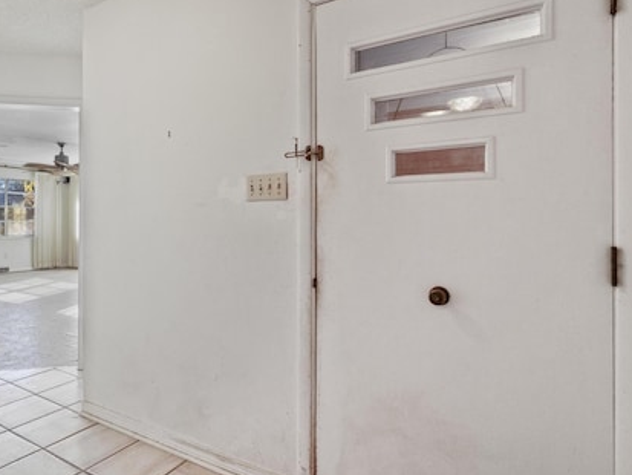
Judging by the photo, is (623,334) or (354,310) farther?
(354,310)

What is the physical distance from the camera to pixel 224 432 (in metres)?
1.84

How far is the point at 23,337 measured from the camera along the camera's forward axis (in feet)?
11.6

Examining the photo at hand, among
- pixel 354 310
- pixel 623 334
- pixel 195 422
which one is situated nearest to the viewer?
pixel 623 334

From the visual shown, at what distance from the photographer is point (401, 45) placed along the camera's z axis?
58.7 inches

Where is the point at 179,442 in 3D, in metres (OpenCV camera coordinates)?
(-0.72, 1.06, 1.94)

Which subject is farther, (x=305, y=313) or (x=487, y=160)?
(x=305, y=313)

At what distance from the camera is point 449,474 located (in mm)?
1460

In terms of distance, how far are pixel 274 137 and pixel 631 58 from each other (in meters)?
1.16

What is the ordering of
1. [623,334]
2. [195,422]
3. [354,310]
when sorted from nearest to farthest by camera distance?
[623,334], [354,310], [195,422]

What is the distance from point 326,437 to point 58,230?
31.3 ft

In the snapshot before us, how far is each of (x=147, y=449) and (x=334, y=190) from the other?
169cm

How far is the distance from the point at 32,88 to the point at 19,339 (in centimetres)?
254

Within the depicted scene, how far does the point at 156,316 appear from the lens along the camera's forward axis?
199cm

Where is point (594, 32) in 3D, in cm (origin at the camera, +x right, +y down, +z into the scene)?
(80, -61, 126)

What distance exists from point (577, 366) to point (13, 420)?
280 centimetres

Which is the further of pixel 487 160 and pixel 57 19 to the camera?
pixel 57 19

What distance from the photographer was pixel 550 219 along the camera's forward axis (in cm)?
133

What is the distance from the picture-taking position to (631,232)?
4.13ft

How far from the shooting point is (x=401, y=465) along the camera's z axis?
60.0 inches

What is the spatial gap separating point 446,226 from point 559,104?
1.59 ft

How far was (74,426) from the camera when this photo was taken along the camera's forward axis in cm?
209

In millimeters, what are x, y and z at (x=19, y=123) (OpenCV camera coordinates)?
(-4094, -1572, 4527)
